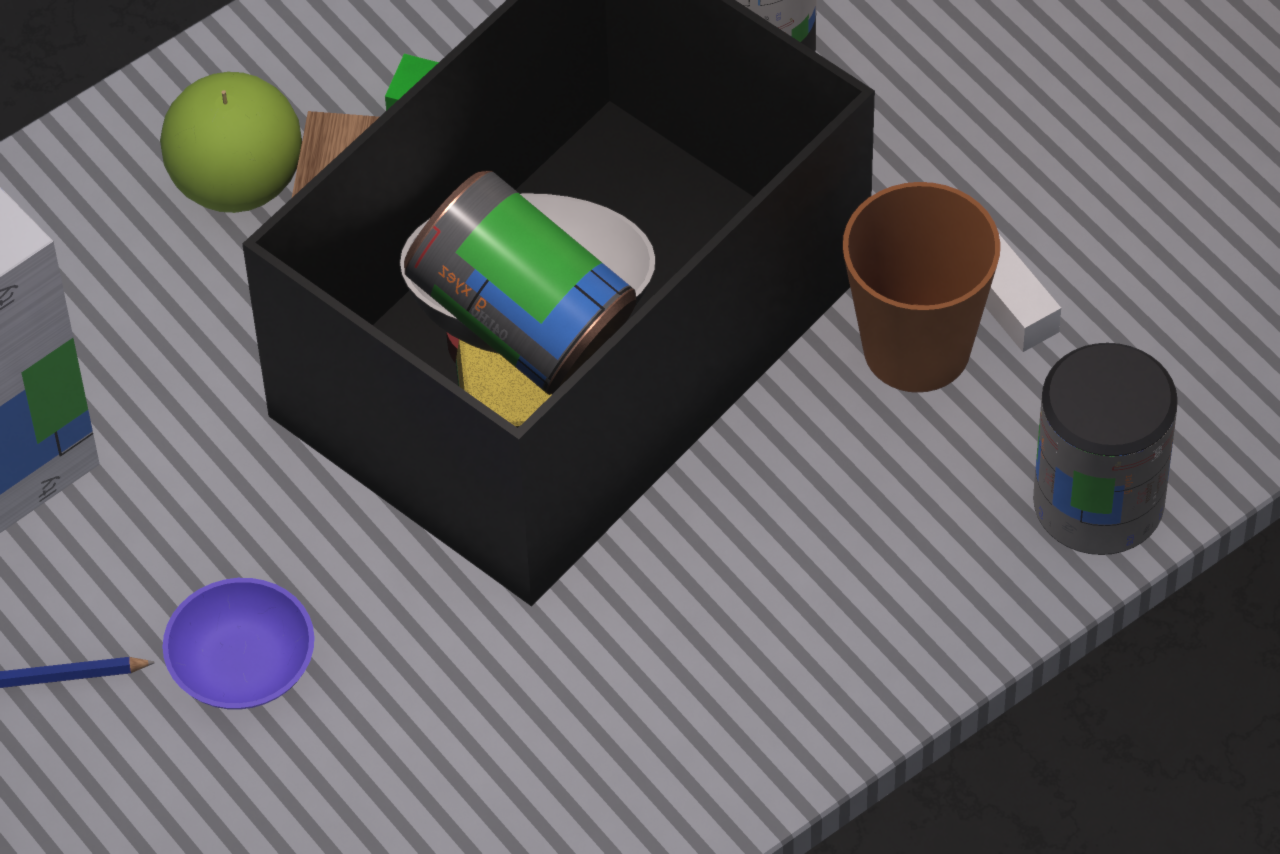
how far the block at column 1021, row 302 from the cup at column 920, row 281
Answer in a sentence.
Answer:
The distance separating the block at column 1021, row 302 and the cup at column 920, row 281 is roughly 0.2 feet.
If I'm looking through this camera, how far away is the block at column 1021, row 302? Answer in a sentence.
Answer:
The picture puts the block at column 1021, row 302 at a depth of 9.2 feet.
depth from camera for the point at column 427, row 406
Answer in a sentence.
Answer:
The camera is separated from the point at column 427, row 406 by 8.7 feet.
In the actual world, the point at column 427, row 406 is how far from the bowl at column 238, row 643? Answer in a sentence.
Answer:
From the point at column 427, row 406 to the bowl at column 238, row 643 it is 0.6 feet.
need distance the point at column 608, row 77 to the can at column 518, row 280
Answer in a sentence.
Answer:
Between the point at column 608, row 77 and the can at column 518, row 280, the distance is 1.0 feet.
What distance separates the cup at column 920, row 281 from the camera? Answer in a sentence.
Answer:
The cup at column 920, row 281 has a depth from the camera of 9.2 feet.
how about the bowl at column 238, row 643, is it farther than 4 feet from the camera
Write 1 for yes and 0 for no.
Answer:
1
